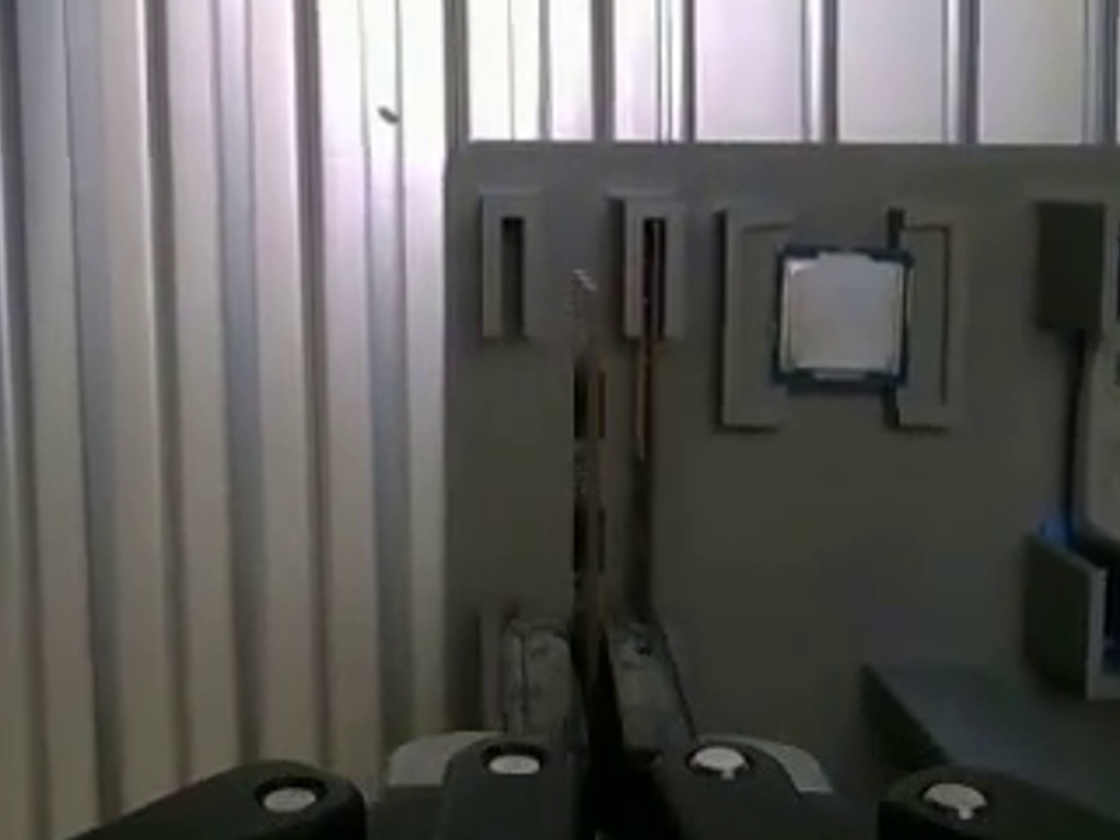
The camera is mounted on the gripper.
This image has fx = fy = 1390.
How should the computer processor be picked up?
Hold it gently by its edges and avoid touching the contacts on its underside.
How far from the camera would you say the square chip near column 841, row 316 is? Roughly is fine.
0.36 metres
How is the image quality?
It is rather blurry and dim, with the grey panel in shadow and the wall behind it bright.
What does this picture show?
A robot gripper holds a thin upright board in front of a grey panel with slots and a square silver computer chip, with a ribbed pale wall behind.
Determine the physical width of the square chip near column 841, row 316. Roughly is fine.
0.03 metres
